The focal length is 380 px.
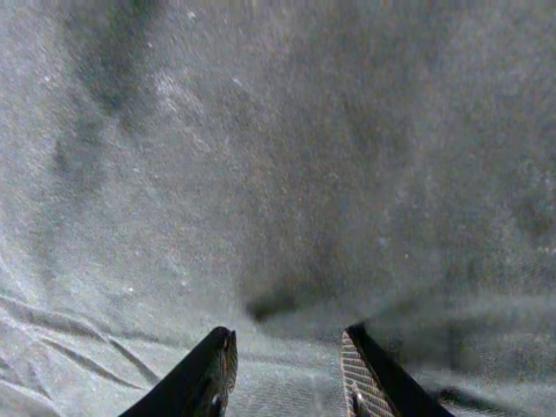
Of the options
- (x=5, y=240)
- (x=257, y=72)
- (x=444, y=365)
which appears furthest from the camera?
(x=5, y=240)

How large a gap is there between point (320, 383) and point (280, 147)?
0.076 m

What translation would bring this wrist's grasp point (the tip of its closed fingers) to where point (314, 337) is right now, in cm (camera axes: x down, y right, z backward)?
(0.0, 0.7, -0.4)

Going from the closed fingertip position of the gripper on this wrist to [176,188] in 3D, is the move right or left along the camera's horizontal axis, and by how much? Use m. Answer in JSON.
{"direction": "left", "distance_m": 0.027}

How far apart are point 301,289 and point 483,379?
4.7cm

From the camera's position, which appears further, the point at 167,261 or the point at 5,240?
the point at 5,240

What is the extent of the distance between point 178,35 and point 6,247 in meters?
0.110

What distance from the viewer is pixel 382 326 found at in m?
0.087

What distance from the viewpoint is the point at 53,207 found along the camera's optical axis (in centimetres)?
11.0

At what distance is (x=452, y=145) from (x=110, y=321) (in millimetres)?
126

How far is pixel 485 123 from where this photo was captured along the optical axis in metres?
0.057

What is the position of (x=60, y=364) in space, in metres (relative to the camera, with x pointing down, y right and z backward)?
(0.071, -0.098, -0.172)

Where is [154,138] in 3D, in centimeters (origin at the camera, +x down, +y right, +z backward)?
(-1.5, -2.7, -8.3)

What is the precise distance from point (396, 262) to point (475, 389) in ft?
0.138

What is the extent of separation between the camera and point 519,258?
6.7cm

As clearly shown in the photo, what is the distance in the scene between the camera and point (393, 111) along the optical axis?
6.1 centimetres

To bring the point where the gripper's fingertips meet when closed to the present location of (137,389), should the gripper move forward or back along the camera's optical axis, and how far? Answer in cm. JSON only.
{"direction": "forward", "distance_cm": 6.6}

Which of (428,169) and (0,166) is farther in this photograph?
(0,166)

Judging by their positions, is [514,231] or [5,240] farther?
[5,240]

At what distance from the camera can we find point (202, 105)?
0.242 feet

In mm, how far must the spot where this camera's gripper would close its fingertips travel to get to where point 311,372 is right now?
21

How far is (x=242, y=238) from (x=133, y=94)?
3.9 cm

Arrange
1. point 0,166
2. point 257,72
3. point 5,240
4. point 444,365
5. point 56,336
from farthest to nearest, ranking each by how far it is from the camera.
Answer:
point 56,336, point 5,240, point 0,166, point 444,365, point 257,72

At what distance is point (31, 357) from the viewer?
178 millimetres

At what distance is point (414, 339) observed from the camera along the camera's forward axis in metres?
0.086

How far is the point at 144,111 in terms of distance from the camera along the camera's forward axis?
80 mm

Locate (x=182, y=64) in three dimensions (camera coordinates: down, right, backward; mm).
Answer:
(-27, -18, -70)
